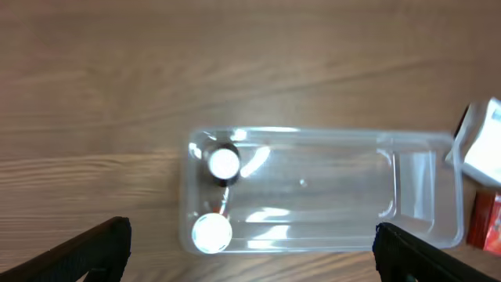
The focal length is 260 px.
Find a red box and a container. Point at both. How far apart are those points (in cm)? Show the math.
Red box: pixel (484, 234), depth ~ 37.7 cm
Container: pixel (327, 182), depth ~ 38.1 cm
Offset in the image plane ~ 24.6 cm
Depth offset = 38.1 - 37.7 = 0.4 cm
Distance = sqrt(offset in the image plane**2 + depth offset**2) = sqrt(24.6**2 + 0.4**2) = 24.6 cm
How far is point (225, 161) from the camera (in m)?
0.251
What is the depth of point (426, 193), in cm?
39.8
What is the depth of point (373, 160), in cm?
39.2
